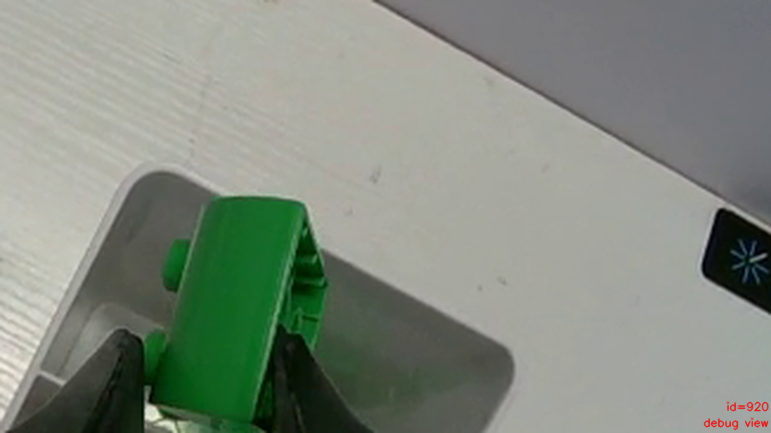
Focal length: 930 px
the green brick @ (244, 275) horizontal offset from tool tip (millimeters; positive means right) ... 6
